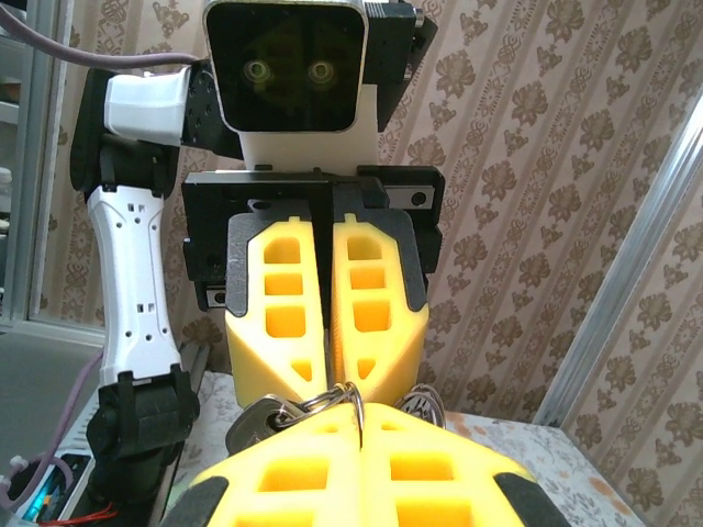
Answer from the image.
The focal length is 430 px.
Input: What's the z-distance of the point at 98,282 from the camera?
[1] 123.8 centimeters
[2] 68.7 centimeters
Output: [2]
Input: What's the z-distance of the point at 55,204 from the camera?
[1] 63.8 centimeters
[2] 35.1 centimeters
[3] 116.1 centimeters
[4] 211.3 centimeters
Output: [1]
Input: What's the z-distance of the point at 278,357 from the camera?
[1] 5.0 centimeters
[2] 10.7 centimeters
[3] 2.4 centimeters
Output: [2]
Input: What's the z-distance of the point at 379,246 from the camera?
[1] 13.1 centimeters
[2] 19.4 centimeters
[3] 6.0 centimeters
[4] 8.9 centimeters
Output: [1]
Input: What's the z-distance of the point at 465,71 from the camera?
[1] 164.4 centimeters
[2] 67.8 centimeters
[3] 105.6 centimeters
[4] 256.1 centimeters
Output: [2]
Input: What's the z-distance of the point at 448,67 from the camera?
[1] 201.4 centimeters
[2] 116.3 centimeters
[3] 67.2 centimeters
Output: [3]
